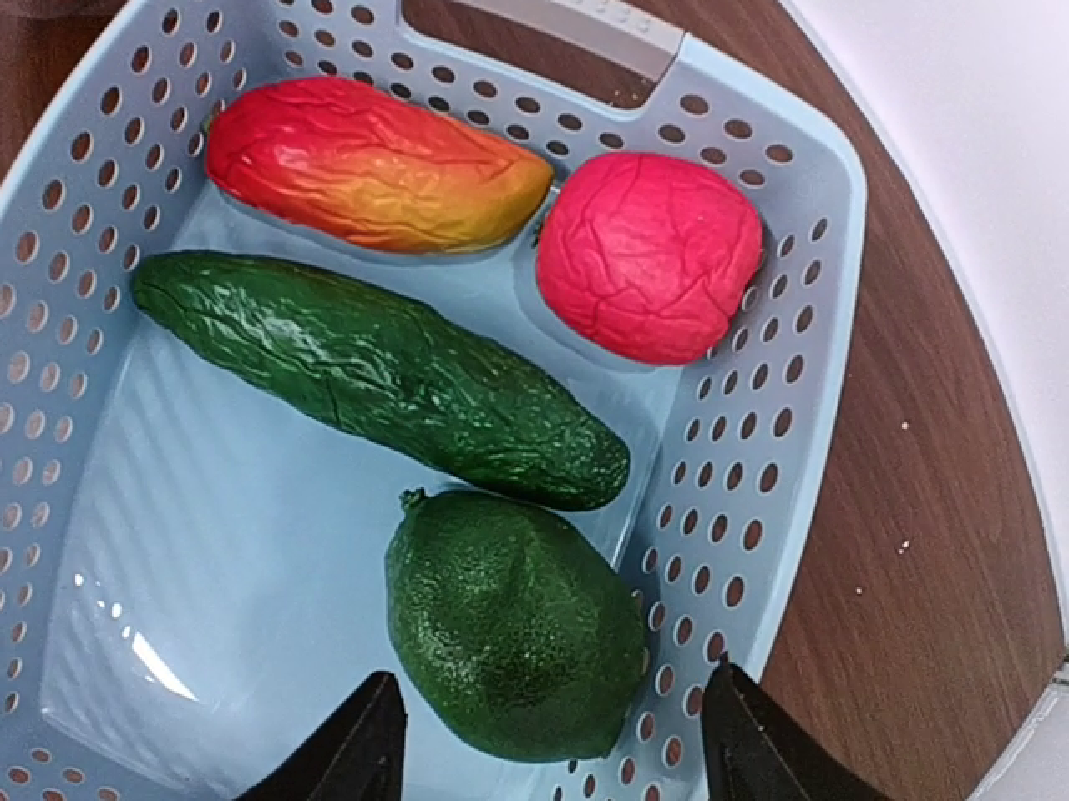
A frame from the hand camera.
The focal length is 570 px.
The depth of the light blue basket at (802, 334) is 14 cm.
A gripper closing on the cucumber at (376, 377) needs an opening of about 4 cm.
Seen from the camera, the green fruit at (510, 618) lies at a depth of 13 cm.
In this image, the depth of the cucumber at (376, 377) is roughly 14 cm.
